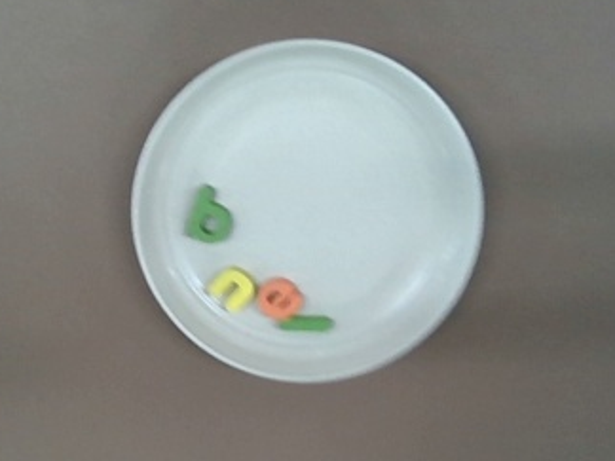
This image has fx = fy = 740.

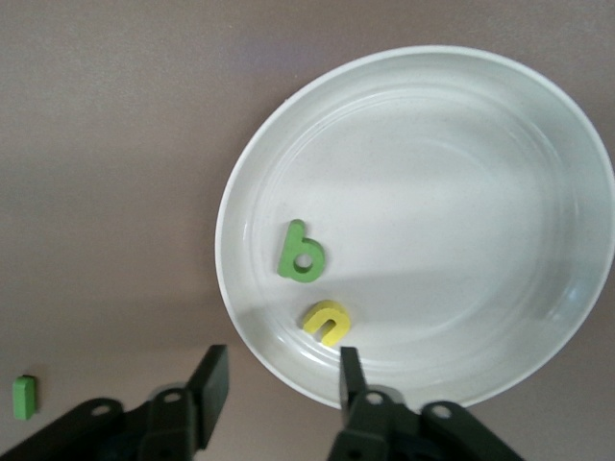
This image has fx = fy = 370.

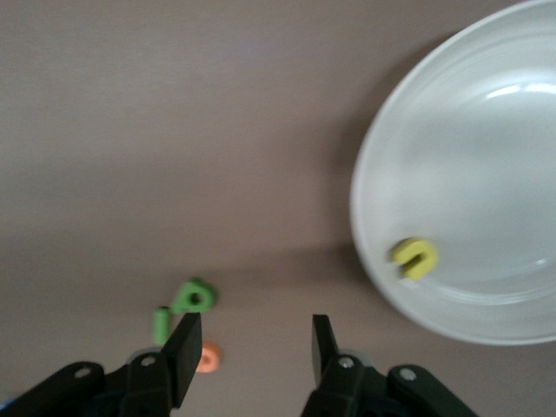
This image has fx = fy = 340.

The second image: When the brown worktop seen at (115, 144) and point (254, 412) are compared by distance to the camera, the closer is the brown worktop seen at (115, 144).
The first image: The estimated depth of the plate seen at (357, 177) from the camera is forty-four centimetres.
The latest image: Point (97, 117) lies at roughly twenty-two centimetres from the camera.
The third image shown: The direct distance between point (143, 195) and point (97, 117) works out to six centimetres.
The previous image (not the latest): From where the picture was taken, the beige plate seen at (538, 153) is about eighteen centimetres away.
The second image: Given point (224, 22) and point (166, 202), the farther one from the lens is point (166, 202).
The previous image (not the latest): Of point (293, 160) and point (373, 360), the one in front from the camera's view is point (293, 160).
